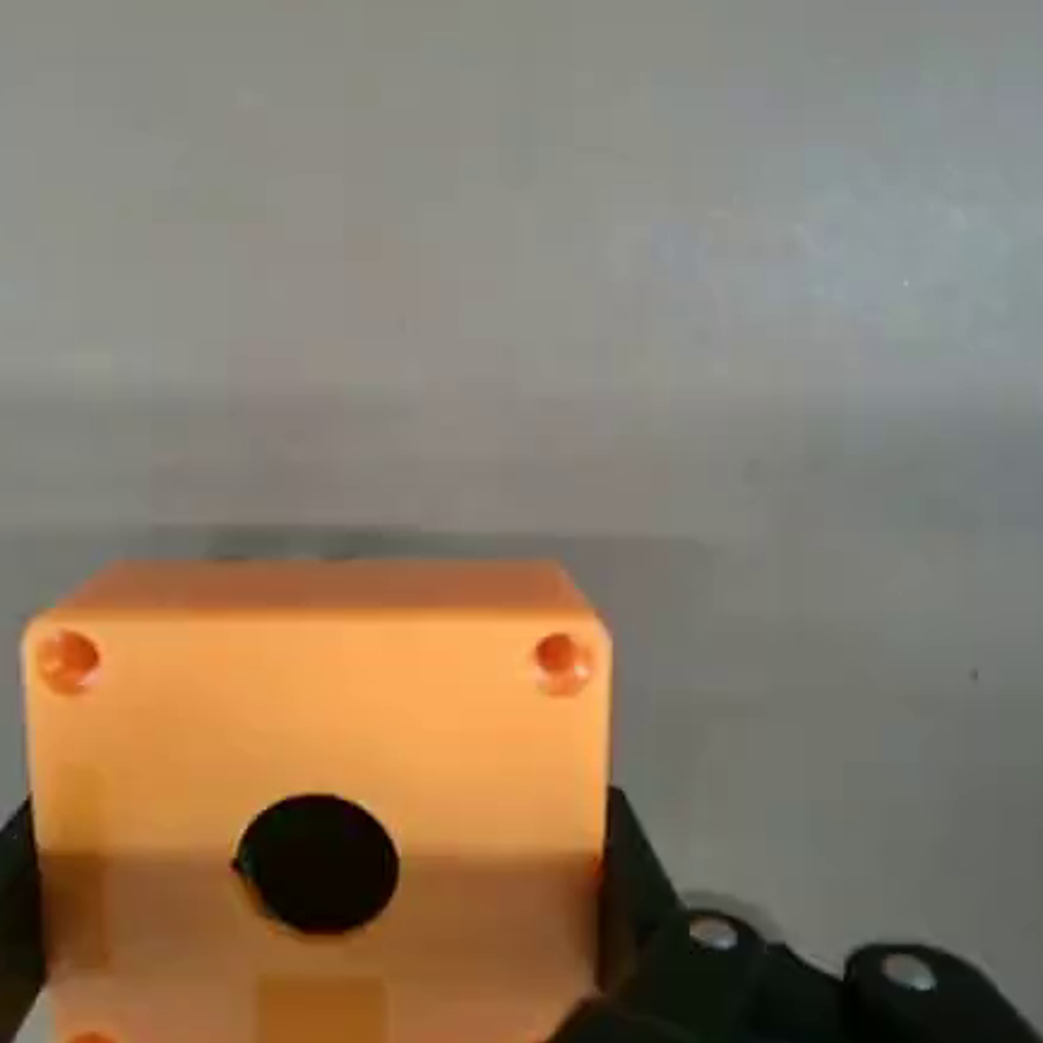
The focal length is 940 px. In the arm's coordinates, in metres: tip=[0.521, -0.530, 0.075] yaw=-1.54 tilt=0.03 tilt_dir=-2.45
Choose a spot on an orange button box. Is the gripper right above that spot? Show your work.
Orange button box: at (316, 779)
Where the gripper would land: (337, 808)
Gap right in the picture ≈ -0.001 m
Gap up in the picture ≈ 0.020 m
Picture right, in the arm's axes = (cos(yaw), sin(yaw)) = (cos(-1.54), sin(-1.54)) = (0.031, -1.000)
Picture up, in the arm's axes = (-sin(yaw), cos(yaw)) = (1.000, 0.031)
Move = gap right × picture right + gap up × picture up = -0.001 × (0.031, -1.000) + 0.020 × (1.000, 0.031) = (0.020, 0.002) m
Target = tip + move = (0.521, -0.530) + (0.020, 0.002) = (0.541, -0.528) m
Length of the move = √(0.020² + 0.002²) = 0.02010 m
Lined up (within 0.02 m)? 0.02010 ≥ 0.02, so no
